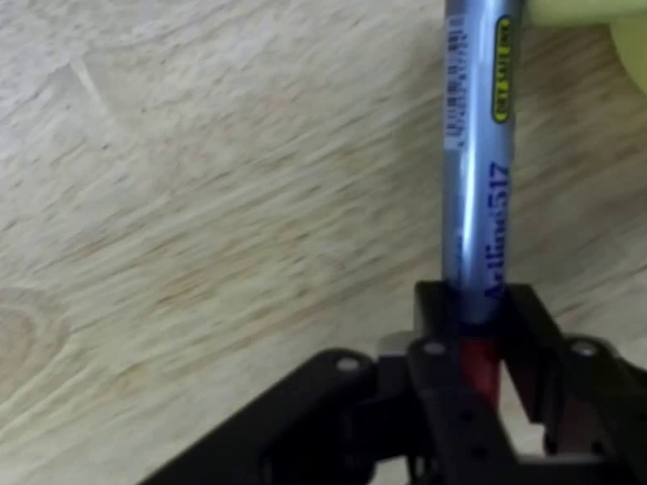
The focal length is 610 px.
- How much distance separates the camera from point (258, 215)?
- Around 20.8cm.
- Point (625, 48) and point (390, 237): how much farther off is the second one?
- Around 3.4cm.
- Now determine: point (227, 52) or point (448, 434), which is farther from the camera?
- Point (227, 52).
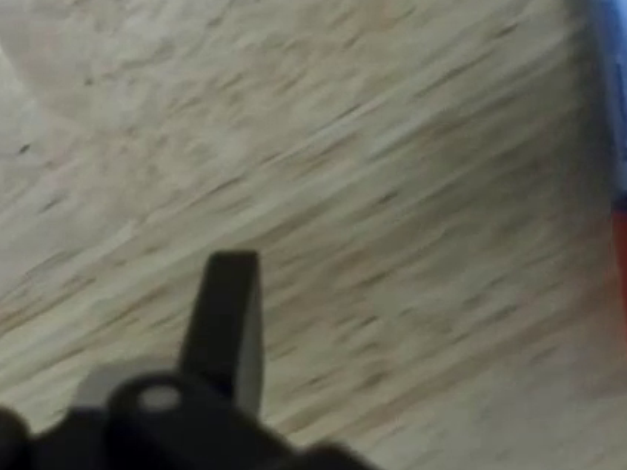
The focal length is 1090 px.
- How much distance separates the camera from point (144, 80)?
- Around 19.5cm.
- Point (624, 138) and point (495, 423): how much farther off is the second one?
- Around 3.6cm.
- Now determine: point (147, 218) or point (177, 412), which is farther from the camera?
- Point (147, 218).
